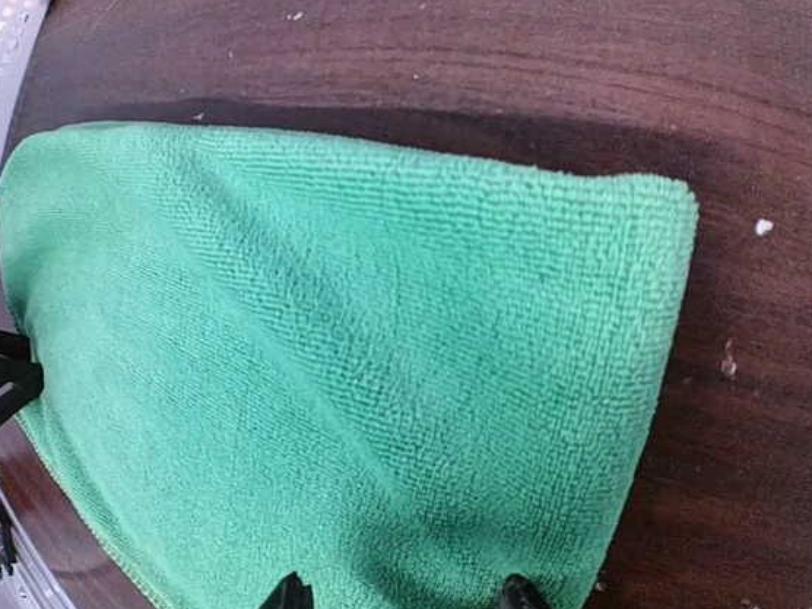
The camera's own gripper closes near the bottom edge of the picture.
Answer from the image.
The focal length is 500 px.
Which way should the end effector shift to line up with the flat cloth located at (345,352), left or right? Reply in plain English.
Relative to the end effector, the flat cloth located at (345,352) falls on the left.
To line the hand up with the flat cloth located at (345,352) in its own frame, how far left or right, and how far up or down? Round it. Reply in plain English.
The alignment correction needed for the flat cloth located at (345,352) in gripper coordinates is 1 cm left and 5 cm up.
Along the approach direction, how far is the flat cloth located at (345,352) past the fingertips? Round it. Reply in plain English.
The gripper's remaining advance to be level with the flat cloth located at (345,352) is 2 cm.
